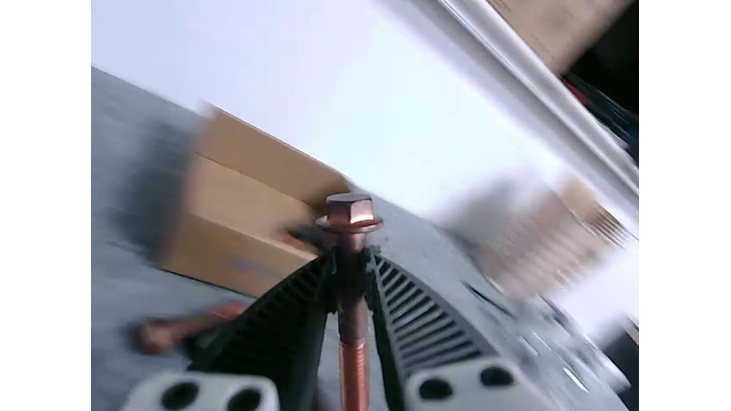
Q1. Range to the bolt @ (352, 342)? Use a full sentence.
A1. The z-distance from the camera to the bolt @ (352, 342) is 12 cm.

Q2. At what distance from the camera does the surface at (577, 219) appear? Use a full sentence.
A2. The surface at (577, 219) lies at roughly 53 cm from the camera.

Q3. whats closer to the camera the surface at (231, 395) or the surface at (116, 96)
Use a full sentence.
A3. Of the surface at (231, 395) and the surface at (116, 96), the shallower in depth is the surface at (231, 395).

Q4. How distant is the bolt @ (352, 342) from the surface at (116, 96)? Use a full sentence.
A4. Measured point to point, the surface at (116, 96) and the bolt @ (352, 342) are 35 cm apart.

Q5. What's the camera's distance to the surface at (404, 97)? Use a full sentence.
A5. From the viewpoint of this photo, the surface at (404, 97) is 46 cm away.

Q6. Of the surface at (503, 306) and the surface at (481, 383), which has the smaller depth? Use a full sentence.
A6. Of the surface at (503, 306) and the surface at (481, 383), the shallower in depth is the surface at (481, 383).

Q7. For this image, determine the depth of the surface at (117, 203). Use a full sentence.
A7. The surface at (117, 203) appears at a camera distance of 26 cm.

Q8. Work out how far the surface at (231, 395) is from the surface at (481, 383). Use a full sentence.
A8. The distance from the surface at (231, 395) to the surface at (481, 383) is 5 cm.

